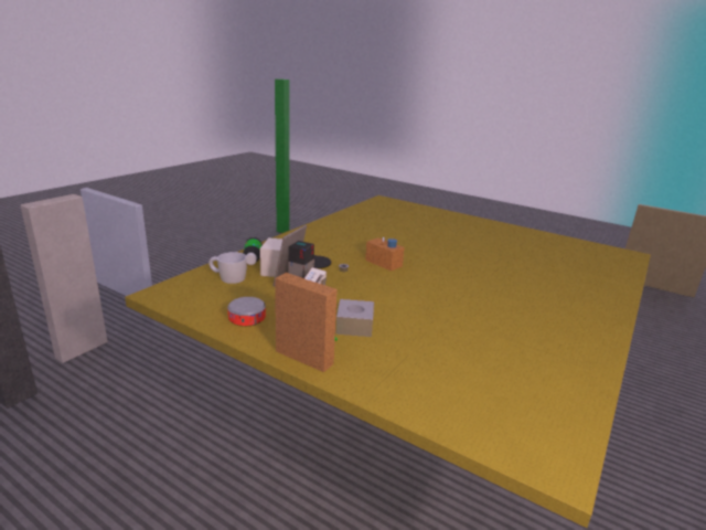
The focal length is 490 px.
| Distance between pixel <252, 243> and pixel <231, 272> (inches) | 7 |
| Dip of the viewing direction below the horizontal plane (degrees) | 24 |
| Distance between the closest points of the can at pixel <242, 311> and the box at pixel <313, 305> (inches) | 4 |
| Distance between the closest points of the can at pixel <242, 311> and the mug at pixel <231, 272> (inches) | 6 |
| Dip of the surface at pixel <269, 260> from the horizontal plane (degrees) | 90 |
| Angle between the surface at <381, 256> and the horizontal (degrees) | 90 |
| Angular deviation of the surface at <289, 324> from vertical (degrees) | 0 |
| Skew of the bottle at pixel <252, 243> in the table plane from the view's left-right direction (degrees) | 84 |
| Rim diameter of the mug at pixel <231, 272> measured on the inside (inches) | 3 |
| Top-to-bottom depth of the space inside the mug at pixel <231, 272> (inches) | 2 |
